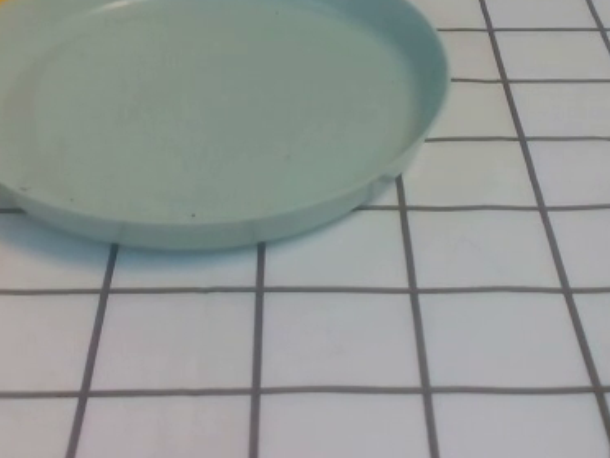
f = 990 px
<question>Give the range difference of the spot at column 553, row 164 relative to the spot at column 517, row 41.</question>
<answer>Just about -6.8 cm.</answer>
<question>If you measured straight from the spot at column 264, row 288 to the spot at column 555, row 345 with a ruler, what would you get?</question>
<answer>I get 9.1 cm.</answer>
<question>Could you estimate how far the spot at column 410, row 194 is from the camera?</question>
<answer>Looks like 35.2 cm.</answer>
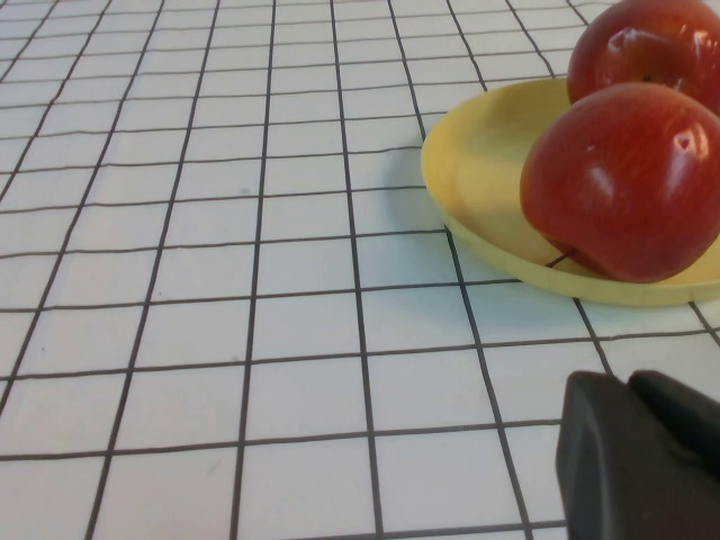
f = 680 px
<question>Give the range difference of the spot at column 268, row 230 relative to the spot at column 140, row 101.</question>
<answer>Just about -10.2 cm.</answer>
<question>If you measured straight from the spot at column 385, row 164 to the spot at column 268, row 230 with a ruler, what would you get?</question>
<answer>I get 8.0 cm.</answer>
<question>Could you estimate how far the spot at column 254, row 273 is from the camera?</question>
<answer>Looks like 31.3 cm.</answer>
